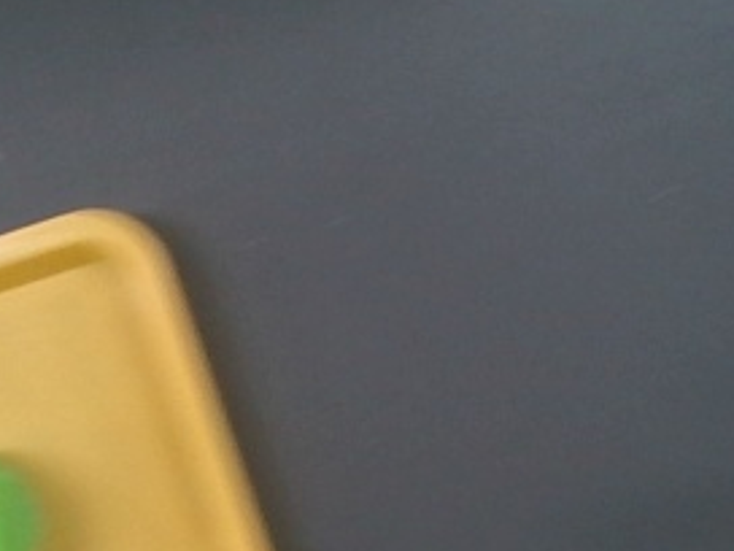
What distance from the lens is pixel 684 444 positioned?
0.549 meters

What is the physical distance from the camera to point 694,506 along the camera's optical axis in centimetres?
55.1

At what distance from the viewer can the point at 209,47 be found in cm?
51.9

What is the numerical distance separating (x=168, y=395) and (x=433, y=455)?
14.0cm

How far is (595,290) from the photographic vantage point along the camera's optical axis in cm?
54.2

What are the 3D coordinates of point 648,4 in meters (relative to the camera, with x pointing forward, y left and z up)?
(0.539, -0.137, 0.131)

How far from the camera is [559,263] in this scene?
1.770 ft

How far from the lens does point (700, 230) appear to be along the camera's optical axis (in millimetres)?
546

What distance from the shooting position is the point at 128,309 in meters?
0.517

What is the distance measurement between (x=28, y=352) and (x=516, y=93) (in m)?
0.275

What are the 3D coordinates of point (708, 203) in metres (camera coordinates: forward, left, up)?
(0.546, -0.172, 0.035)

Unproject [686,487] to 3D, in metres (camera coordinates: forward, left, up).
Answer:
(0.550, -0.168, -0.112)

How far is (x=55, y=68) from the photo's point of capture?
0.512m

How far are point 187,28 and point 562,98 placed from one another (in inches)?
7.36

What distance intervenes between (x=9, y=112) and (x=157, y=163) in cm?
7.5

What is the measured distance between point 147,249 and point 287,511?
15.3 cm

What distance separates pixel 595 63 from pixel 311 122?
0.143 meters

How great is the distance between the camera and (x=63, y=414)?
0.517 m
